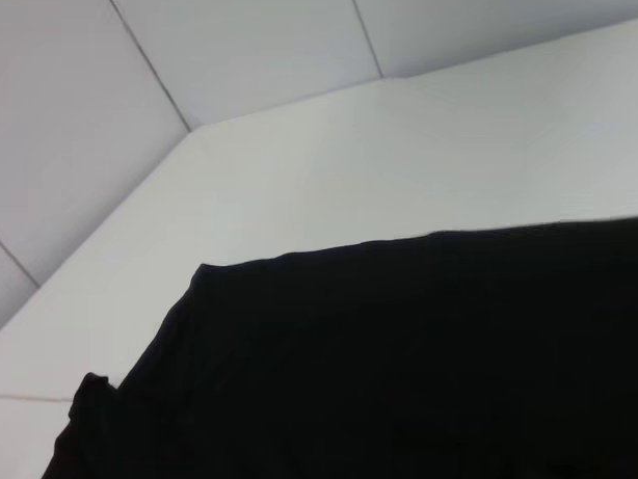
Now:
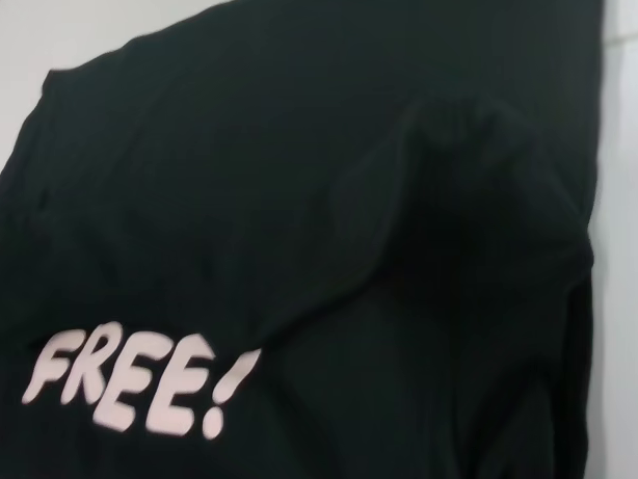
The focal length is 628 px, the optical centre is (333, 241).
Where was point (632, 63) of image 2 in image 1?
out of view
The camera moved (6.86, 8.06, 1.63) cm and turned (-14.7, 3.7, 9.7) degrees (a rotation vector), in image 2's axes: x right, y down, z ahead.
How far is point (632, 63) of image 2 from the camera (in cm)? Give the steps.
Same point in image 1: out of view, so can't triangulate
Depth by eye ~ 29.8 cm
